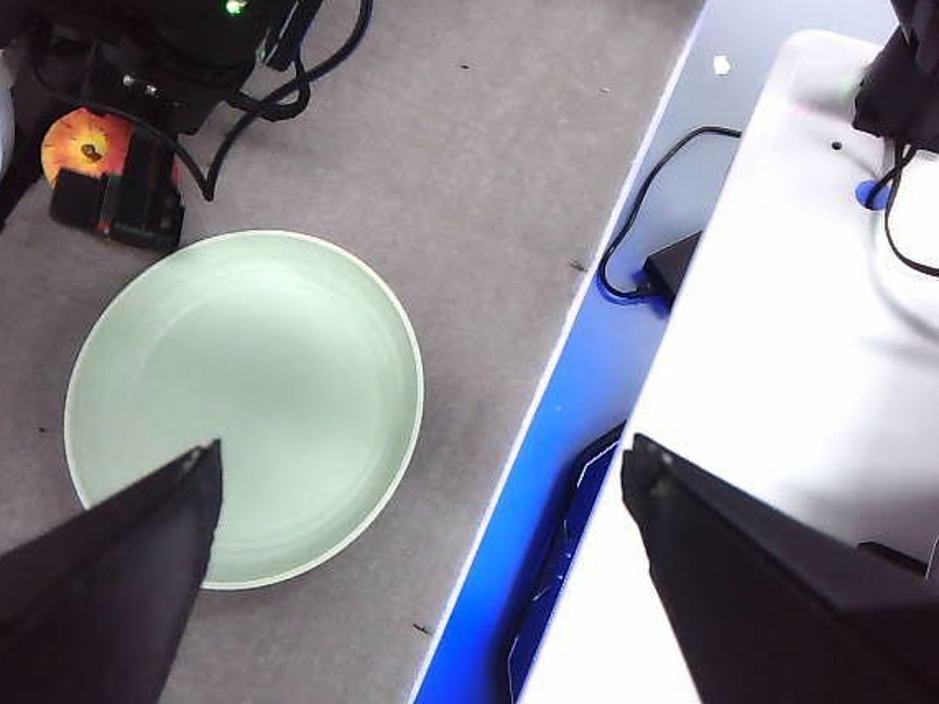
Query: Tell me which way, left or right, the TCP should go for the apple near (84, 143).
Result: left
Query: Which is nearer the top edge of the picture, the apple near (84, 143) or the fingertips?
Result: the apple near (84, 143)
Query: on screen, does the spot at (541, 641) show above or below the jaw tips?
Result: below
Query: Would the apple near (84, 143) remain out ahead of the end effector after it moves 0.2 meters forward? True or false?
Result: true
